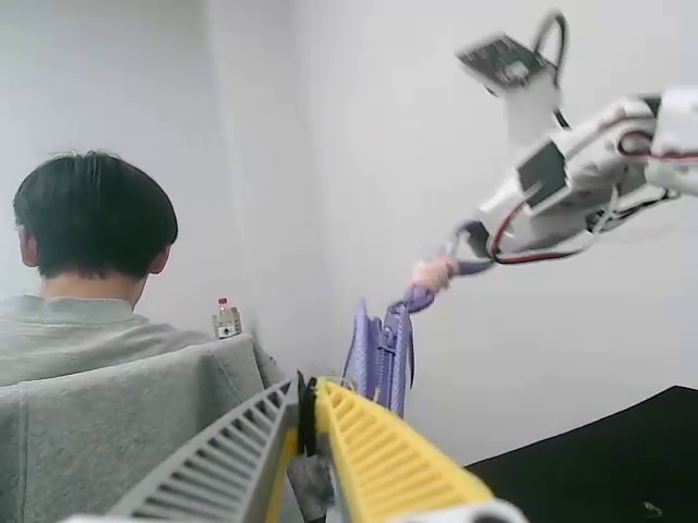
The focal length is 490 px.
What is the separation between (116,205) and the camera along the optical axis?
1.993 feet

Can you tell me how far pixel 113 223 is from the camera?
23.75 inches

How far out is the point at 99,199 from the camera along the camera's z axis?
0.597m

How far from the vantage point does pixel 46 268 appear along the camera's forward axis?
23.20 inches

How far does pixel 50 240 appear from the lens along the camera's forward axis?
58.2 centimetres

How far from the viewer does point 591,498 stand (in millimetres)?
408

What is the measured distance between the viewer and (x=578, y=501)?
1.333 ft

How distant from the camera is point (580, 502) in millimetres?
406
